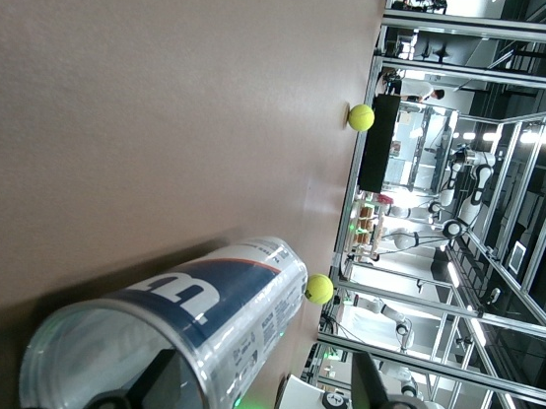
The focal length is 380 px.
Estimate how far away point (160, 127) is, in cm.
19.1
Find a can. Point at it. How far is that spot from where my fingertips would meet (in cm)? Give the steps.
Where the fingertips would meet: at (265, 380), depth ≈ 16.4 cm
Can: at (222, 307), depth ≈ 16.5 cm
Ahead = object depth - fingertip depth = 16.5 - 16.4 = 0.1 cm
Right of the fingertips ≈ -1.9 cm
Down from the fingertips ≈ -3.1 cm
Total distance = sqrt(ahead^2 + right^2 + down^2) = sqrt(0.1^2 + (-1.9)^2 + (-3.1)^2) = 3.6 cm
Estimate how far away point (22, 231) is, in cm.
12.6
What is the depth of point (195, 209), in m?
0.248
